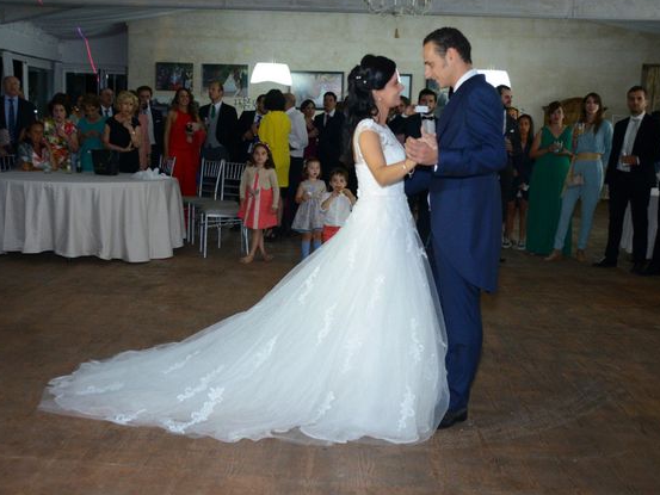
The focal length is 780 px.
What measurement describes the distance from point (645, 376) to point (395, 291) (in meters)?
1.70

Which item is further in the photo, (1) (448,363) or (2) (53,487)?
(1) (448,363)

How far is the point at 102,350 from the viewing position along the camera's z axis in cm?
408

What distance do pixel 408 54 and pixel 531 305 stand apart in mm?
9807

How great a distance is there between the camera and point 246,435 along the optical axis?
2909 mm

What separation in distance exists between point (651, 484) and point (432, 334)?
0.93m

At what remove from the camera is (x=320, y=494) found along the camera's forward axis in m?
2.54

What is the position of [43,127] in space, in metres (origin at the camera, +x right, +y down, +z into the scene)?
(-2.71, -1.14, 7.34)

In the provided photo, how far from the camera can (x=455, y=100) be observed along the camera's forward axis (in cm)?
290

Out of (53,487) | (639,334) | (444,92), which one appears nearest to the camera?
(53,487)

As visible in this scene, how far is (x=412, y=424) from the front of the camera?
117 inches

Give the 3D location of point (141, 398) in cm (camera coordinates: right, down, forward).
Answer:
(-77, 62, 316)

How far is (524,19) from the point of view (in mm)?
14583

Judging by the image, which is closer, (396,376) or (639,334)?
(396,376)

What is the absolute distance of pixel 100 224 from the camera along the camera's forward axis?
642 centimetres

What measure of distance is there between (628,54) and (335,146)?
927 centimetres

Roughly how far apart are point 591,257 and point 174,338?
5.18 meters

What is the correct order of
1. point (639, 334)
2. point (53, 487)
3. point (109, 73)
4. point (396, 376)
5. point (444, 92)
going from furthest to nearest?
1. point (109, 73)
2. point (444, 92)
3. point (639, 334)
4. point (396, 376)
5. point (53, 487)

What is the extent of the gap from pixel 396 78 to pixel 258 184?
3600 millimetres

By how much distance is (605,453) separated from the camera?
9.83 ft

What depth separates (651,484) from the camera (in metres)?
2.74

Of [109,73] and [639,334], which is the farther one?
[109,73]

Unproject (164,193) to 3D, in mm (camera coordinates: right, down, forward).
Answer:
(-1410, -456, 6615)
